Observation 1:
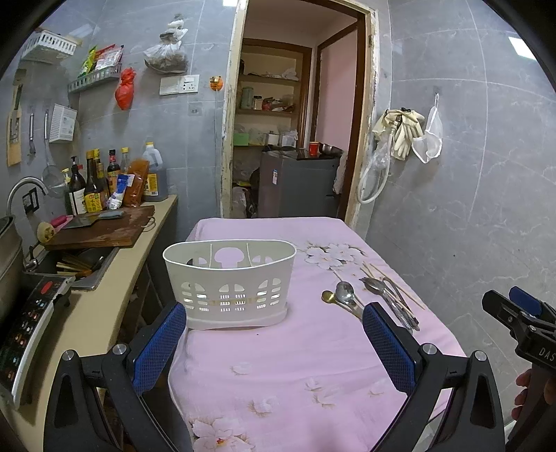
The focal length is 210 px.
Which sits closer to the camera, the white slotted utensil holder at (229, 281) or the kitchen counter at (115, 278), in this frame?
The nearer one is the white slotted utensil holder.
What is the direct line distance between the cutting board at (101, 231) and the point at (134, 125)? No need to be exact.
That's roughly 518 millimetres.
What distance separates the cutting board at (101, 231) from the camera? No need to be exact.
The cutting board at (101, 231) sits about 476 millimetres away.
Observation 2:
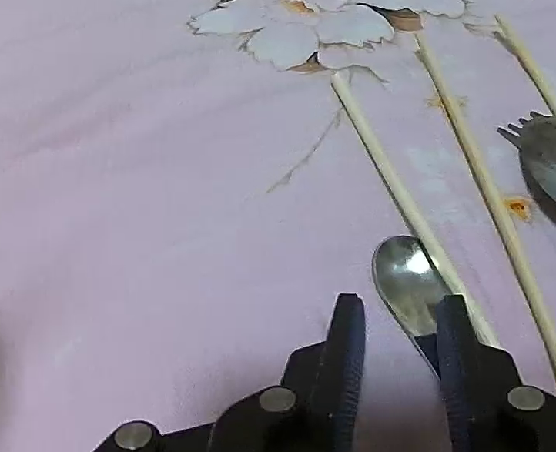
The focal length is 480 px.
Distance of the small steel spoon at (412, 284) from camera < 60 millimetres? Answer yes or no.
no
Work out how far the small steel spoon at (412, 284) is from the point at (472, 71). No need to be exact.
That's roughly 102 millimetres.
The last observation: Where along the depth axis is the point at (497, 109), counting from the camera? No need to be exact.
The camera is 163 millimetres from the point at (497, 109).
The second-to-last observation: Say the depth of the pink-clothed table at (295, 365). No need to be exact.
Close to 265 millimetres.
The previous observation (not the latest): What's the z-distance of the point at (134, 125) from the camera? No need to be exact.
I'd say 670 millimetres.
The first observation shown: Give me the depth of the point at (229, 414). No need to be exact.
186 millimetres, roughly.
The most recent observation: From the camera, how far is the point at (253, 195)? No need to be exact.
The depth is 150 millimetres.
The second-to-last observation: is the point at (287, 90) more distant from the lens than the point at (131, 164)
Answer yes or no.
yes
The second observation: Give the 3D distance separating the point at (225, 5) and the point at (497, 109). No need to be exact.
It's about 136 millimetres.
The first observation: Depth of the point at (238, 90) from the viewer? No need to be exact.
About 1721 millimetres from the camera.
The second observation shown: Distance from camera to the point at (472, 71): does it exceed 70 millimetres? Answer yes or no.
yes
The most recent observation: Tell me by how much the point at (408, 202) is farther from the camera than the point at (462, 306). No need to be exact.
The gap is 34 millimetres.
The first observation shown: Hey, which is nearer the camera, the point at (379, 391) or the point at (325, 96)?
The point at (379, 391).
